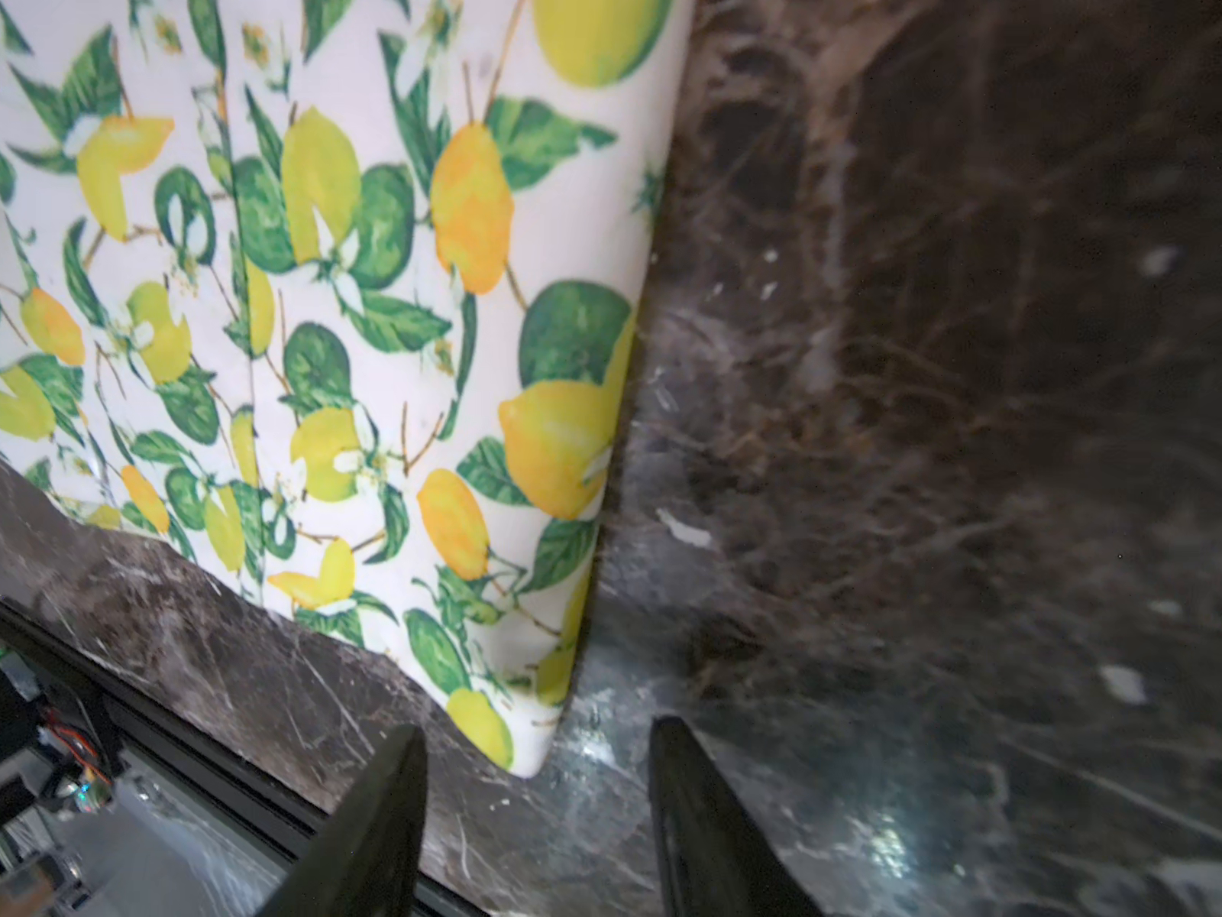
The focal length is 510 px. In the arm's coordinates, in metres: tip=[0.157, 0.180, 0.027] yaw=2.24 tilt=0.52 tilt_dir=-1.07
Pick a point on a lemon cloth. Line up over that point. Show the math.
Lemon cloth: at (247, 250)
Spot straight below the gripper: (584, 677)
Offset right in the picture: about -0.083 m
Offset up in the picture: about 0.079 m
Picture right, in the arm's axes = (cos(yaw), sin(yaw)) = (cos(2.24), sin(2.24)) = (-0.620, 0.784)
Picture up, in the arm's axes = (-sin(yaw), cos(yaw)) = (-0.784, -0.620)
Move = offset right * picture right + offset up * picture up = -0.083 * (-0.620, 0.784) + 0.079 * (-0.784, -0.620) = (-0.010, -0.114) m
New position = tip + move = (0.157, 0.180) + (-0.010, -0.114) = (0.147, 0.066) m
Distance to move = sqrt((-0.010)^2 + (-0.114)^2) = 0.114 m
Lined up before moving (within 0.02 m)? 0.114 >= 0.02, so no
